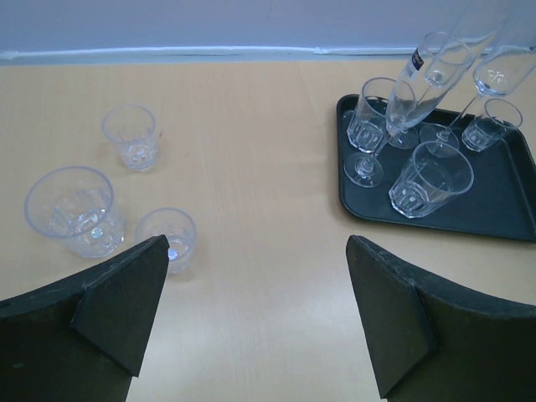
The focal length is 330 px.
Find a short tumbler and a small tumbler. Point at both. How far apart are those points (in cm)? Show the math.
Short tumbler: at (71, 208), depth ≈ 40.5 cm
Small tumbler: at (129, 125), depth ≈ 44.6 cm
Offset across the image ≈ 12.7 cm
Depth offset = 44.6 - 40.5 = 4.1 cm
Total distance = sqrt(offset across the image^2 + depth offset^2) = sqrt(12.7^2 + 4.1^2) = 13.3 cm
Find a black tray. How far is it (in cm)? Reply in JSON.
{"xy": [497, 208], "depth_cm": 51.5}
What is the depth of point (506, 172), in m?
0.56
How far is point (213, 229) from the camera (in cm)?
43.2
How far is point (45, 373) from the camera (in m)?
0.07
